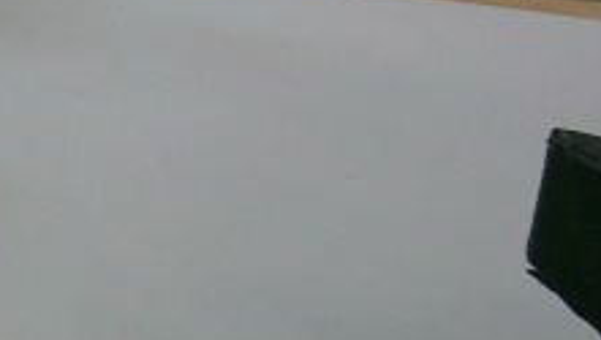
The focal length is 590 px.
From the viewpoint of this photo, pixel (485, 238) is 0.233 m away.
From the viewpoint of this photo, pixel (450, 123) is 0.296 m away.
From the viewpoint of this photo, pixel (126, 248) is 0.214 m away.
